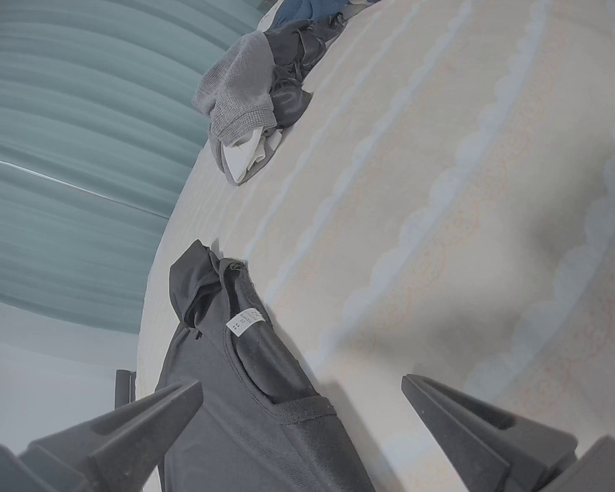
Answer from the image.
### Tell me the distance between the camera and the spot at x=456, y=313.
~87 millimetres.

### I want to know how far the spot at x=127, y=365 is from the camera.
~1716 millimetres.

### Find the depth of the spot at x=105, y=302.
~1621 millimetres.

